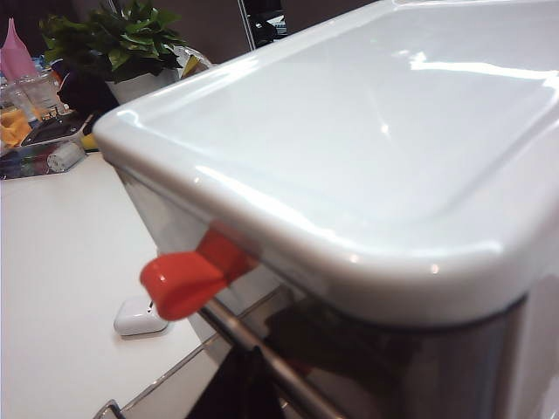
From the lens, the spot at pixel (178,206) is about 9.2 cm away.
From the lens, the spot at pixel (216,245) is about 8.7 cm away.
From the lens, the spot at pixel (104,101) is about 95.7 cm away.
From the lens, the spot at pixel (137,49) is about 74.7 cm away.
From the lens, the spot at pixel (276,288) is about 7.6 cm away.
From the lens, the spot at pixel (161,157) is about 9.3 cm away.
